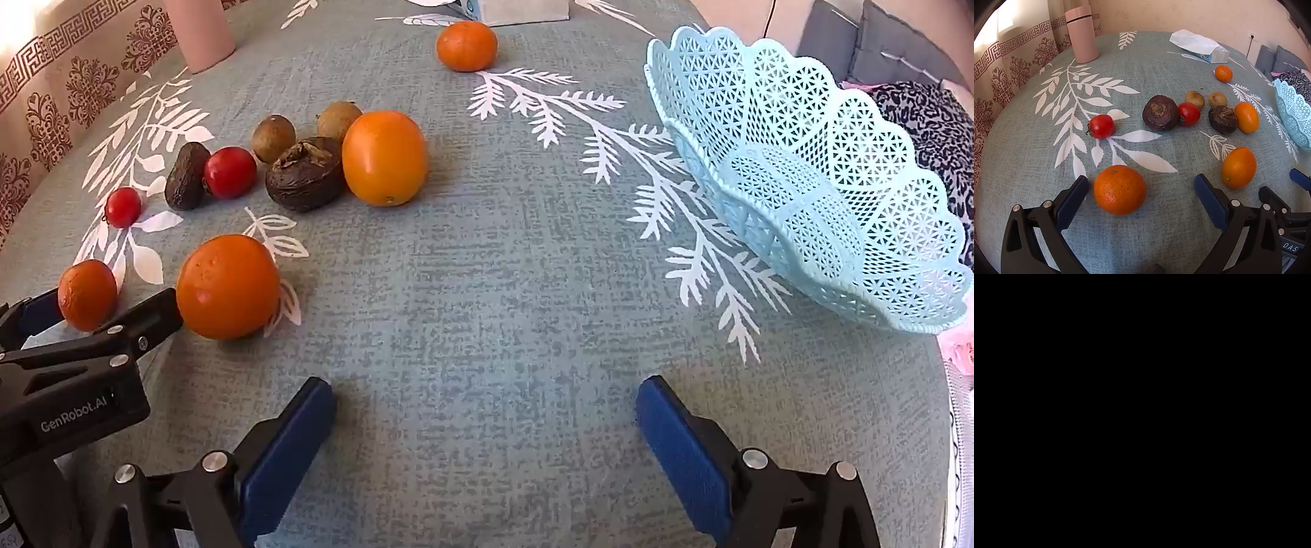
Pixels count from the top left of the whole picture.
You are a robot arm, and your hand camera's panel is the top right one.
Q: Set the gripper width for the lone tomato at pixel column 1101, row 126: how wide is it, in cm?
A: 2.9 cm
